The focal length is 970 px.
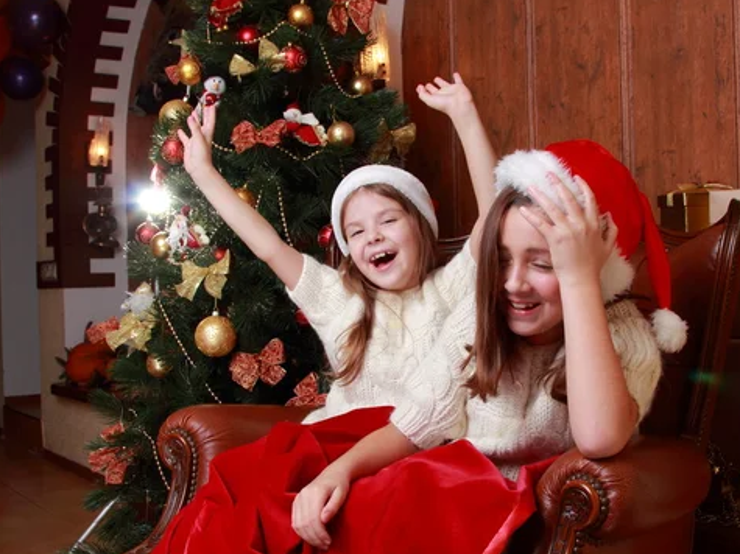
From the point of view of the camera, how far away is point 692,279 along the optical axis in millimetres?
1816

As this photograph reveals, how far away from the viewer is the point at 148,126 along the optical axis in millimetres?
5240

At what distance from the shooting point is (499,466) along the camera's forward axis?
1.62m

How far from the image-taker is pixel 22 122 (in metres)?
5.75

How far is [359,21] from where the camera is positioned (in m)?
2.76

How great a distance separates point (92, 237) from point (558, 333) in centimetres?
351

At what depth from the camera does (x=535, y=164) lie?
142 centimetres

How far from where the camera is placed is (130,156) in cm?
517

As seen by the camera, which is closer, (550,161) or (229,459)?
(550,161)

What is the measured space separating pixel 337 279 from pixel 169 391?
32.0 inches

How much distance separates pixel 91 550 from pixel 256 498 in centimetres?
143

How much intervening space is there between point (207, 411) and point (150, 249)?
0.94m

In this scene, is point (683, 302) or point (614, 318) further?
point (683, 302)

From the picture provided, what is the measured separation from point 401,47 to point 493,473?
7.48ft

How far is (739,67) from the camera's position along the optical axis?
2.29m

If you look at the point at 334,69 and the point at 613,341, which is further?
the point at 334,69

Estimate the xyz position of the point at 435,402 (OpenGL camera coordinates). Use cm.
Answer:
(11, -21, -160)

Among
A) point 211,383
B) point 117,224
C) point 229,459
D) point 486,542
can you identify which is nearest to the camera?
point 486,542

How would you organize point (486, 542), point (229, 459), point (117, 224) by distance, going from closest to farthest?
point (486, 542)
point (229, 459)
point (117, 224)

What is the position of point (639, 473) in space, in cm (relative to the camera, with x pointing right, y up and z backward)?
(38, -28, -134)

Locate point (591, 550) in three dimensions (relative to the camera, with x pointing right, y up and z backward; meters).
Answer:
(0.31, -0.38, -1.34)

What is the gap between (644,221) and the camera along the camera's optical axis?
4.89 ft

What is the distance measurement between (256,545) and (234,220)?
85 centimetres
